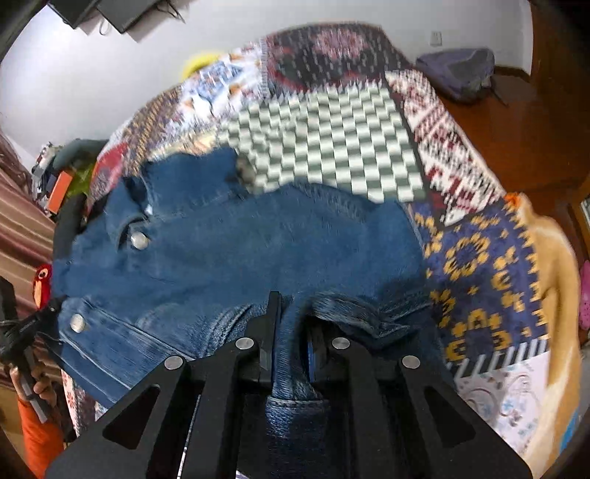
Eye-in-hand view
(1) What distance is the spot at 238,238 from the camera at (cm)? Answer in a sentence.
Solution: Along the camera's viewing axis, the spot at 238,238 is 17.3 cm out.
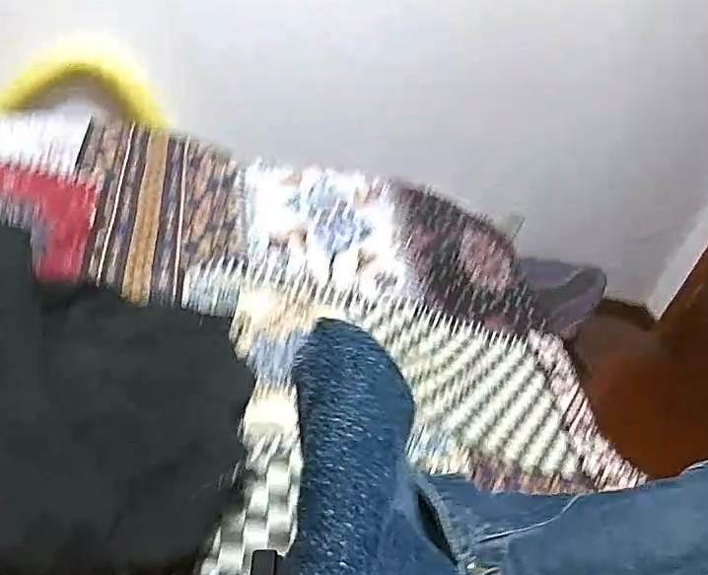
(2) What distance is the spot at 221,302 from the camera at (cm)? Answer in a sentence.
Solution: Along the camera's viewing axis, the spot at 221,302 is 54.5 cm out.
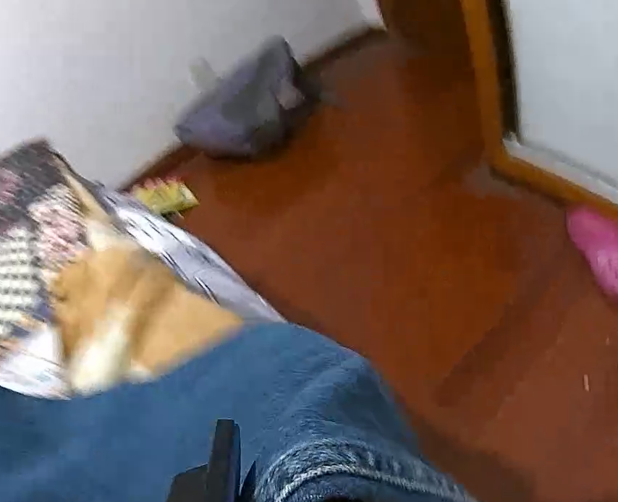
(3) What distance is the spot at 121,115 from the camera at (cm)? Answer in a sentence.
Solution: Along the camera's viewing axis, the spot at 121,115 is 139.7 cm out.
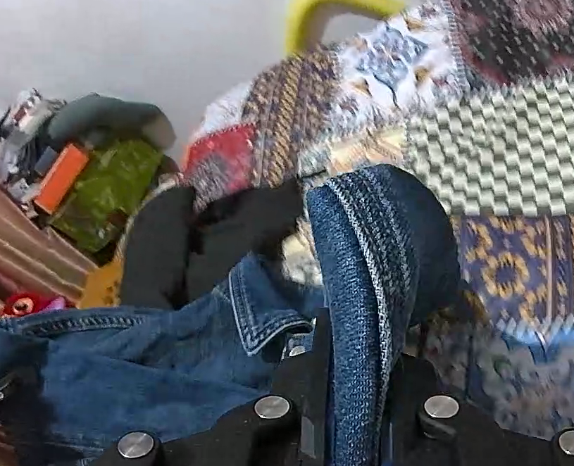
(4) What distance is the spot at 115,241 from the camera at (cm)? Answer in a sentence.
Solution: Along the camera's viewing axis, the spot at 115,241 is 182.7 cm out.
